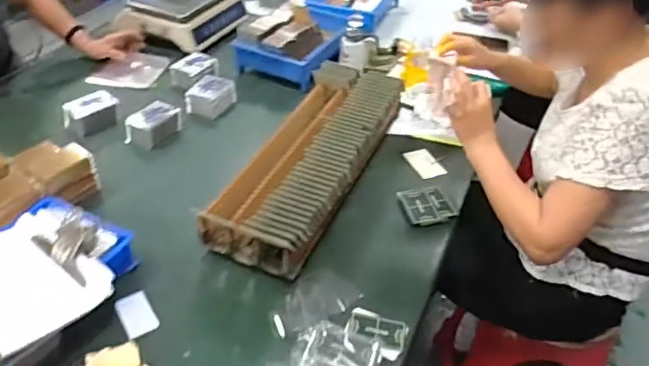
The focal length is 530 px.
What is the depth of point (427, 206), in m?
0.996
